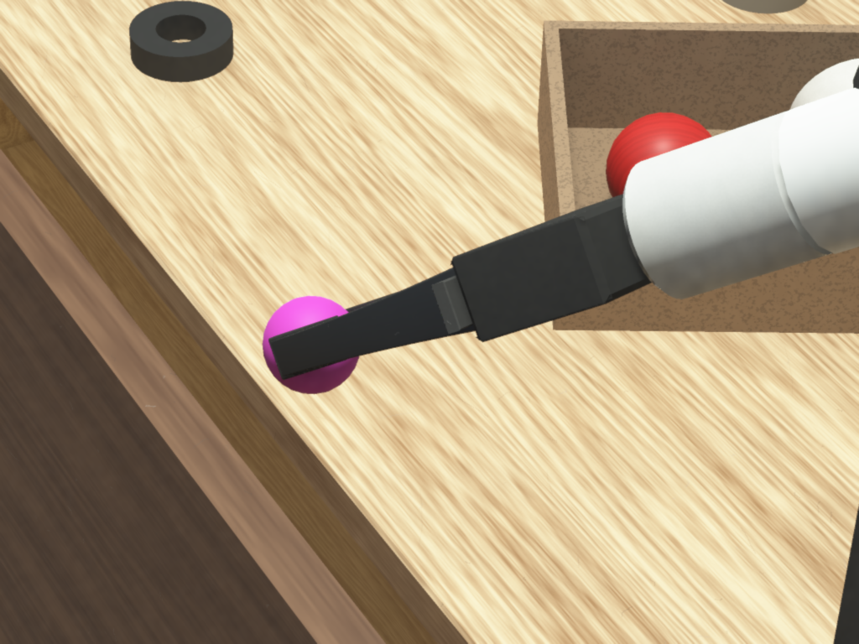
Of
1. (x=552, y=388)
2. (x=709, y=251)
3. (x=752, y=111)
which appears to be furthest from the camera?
(x=752, y=111)

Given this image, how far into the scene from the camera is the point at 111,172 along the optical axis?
148.5 cm

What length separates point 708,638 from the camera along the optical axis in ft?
3.943

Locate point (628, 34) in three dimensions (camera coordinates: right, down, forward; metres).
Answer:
(0.119, -0.172, 1.484)

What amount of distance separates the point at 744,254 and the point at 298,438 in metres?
0.480

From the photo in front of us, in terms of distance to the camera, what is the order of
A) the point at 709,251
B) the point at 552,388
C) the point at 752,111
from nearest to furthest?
the point at 709,251
the point at 552,388
the point at 752,111

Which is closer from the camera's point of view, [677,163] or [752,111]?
[677,163]

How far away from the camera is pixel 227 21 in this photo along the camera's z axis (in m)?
1.581

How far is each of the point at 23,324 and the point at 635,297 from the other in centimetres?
44.1

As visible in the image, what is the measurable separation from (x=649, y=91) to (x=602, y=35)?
5.1cm

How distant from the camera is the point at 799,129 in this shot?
33.80 inches

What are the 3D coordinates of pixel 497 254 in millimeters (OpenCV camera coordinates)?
(24, -24, 892)

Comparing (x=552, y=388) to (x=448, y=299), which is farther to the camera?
(x=552, y=388)

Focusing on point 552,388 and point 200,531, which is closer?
point 200,531

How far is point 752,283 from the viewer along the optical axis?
1360mm

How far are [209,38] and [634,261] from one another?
2.363ft

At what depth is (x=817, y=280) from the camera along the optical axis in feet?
4.460

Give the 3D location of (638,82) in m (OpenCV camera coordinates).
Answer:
(0.127, -0.145, 1.505)

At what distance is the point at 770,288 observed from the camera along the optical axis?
136.3 centimetres

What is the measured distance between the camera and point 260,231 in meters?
1.443

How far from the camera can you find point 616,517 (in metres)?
1.265

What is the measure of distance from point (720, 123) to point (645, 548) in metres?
0.370

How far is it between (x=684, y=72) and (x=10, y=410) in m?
0.566
